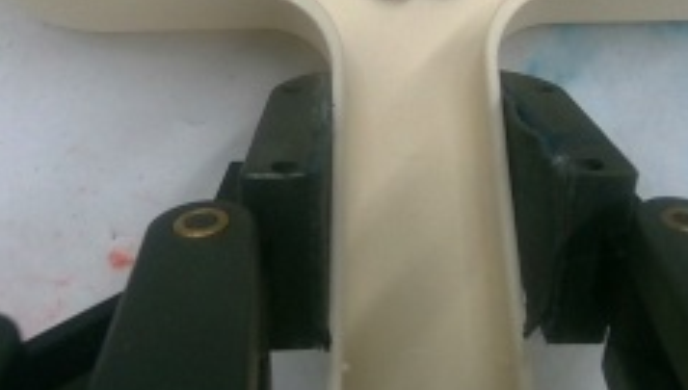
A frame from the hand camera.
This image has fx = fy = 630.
Of the pair the point at (394, 171) and the point at (544, 218), the one farther out is the point at (394, 171).
The extra depth of the point at (273, 47) over the point at (559, 278) is 4.2cm.
When the point at (533, 281) and the point at (611, 27) are compared by distance to the camera, the closer is the point at (533, 281).
The 3D distance between the point at (559, 278) and the point at (330, 128) comes to 3.5cm.
The vector from the point at (533, 281) to the point at (394, 171) has a length of 3.2cm.
